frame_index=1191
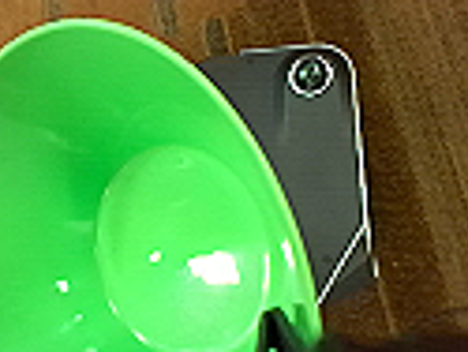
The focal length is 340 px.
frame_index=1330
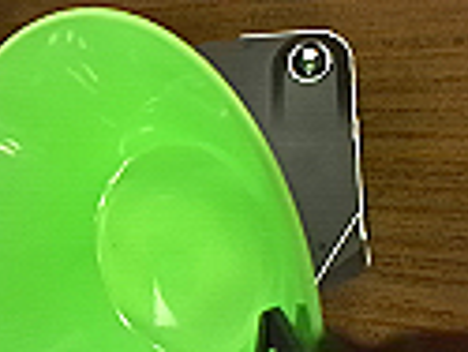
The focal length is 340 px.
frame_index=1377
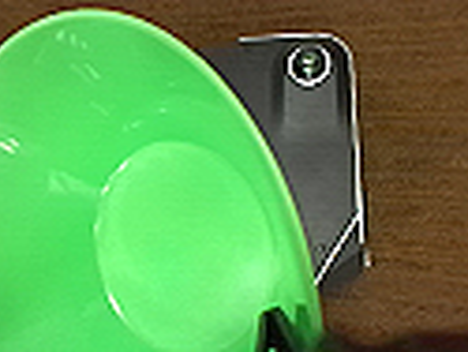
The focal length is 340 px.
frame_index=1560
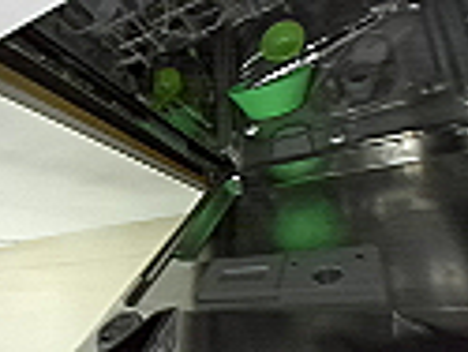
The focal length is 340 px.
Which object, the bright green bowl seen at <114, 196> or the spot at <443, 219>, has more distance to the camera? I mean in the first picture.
The spot at <443, 219> is the more distant one.

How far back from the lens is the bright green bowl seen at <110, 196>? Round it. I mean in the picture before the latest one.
Roughly 19 centimetres from the viewpoint.

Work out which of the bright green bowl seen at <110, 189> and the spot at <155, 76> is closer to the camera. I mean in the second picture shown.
The spot at <155, 76> is the nearer one.

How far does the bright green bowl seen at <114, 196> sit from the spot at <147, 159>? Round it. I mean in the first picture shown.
Just about 3 centimetres.

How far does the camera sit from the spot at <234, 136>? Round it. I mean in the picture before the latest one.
Approximately 13 centimetres.

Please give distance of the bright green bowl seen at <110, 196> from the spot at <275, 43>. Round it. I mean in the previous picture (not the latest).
Estimated: 38 centimetres.

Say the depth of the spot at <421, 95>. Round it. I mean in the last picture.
I'd say 60 centimetres.

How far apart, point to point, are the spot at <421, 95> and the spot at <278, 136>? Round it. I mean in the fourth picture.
About 27 centimetres, straight-line.

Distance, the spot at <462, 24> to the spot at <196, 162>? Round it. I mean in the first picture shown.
73 centimetres or so.

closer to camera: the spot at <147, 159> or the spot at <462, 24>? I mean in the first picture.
Looks like the spot at <147, 159>.

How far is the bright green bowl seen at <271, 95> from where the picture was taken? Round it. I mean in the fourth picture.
The bright green bowl seen at <271, 95> sits about 66 centimetres away.

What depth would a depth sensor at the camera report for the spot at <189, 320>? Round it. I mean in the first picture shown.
Around 17 centimetres.

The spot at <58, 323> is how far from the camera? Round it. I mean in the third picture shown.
It's 17 centimetres away.

